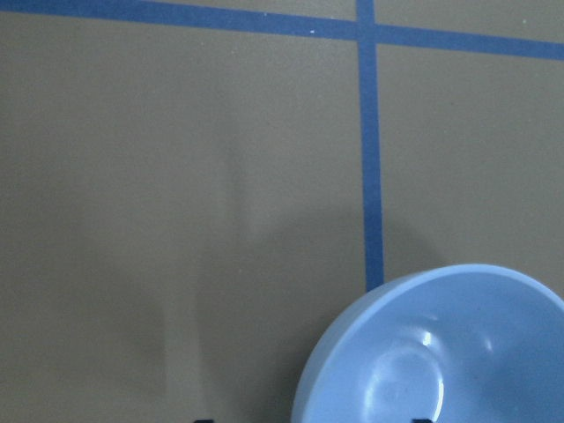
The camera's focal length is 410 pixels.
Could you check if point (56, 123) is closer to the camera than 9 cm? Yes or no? No
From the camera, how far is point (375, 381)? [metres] 0.21 m
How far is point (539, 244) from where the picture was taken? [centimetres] 26 cm
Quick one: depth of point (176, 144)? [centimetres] 20 cm
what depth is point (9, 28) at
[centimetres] 18 cm
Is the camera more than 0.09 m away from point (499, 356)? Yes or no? Yes
